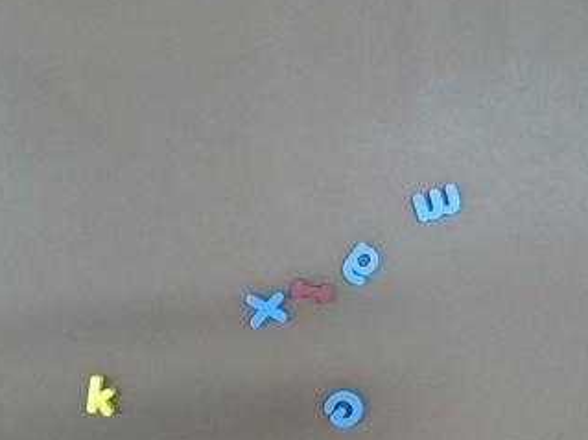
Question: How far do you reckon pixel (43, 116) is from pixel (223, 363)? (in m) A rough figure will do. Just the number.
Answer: 0.26

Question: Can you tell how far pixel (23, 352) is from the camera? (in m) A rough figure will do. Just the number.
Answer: 0.64

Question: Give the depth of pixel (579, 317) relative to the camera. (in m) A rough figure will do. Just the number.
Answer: 0.57

